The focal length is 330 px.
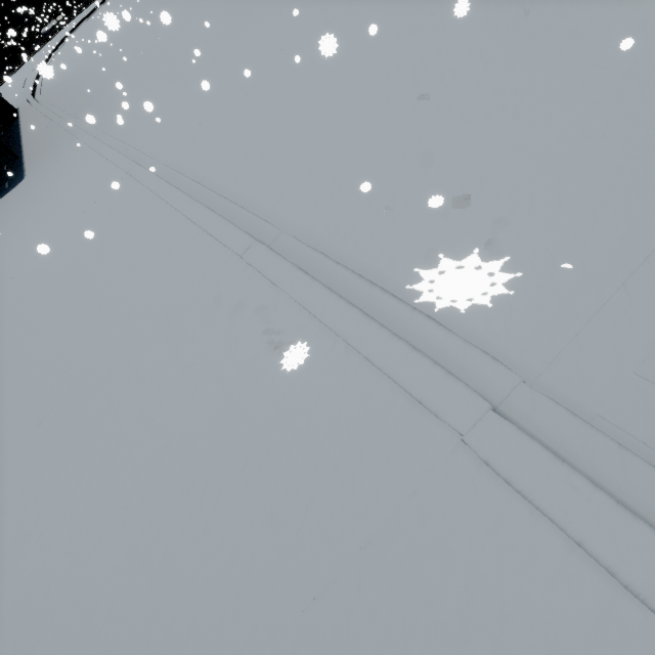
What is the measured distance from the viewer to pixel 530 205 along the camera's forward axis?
3582 millimetres

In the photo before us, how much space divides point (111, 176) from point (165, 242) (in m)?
4.37

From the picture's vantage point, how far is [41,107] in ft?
55.5

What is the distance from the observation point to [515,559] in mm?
2082

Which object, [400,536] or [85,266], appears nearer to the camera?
[400,536]

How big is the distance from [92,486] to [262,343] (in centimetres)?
245

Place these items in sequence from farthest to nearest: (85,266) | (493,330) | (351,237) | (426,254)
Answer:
(85,266) → (351,237) → (426,254) → (493,330)

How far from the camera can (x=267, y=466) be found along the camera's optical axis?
9.81 feet

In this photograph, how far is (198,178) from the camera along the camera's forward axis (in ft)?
22.9

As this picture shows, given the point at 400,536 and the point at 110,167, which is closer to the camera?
the point at 400,536

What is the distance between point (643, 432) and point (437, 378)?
1.43m

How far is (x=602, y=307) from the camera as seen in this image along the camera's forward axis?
2.84 meters

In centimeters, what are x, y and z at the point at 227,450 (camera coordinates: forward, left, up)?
(322, 98, -121)

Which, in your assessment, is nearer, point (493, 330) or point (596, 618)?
point (596, 618)

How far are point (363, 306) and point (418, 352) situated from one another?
94 cm

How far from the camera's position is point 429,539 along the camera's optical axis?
90.4 inches

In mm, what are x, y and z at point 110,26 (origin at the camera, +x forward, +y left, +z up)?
(3336, 2215, 3070)

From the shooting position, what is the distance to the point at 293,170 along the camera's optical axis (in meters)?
5.73

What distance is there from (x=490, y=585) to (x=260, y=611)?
166 centimetres

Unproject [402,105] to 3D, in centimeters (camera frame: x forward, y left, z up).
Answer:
(541, -124, 366)

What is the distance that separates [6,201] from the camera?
10.8m

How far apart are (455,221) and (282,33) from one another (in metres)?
9.53

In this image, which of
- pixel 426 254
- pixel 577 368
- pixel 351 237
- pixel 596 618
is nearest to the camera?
pixel 596 618
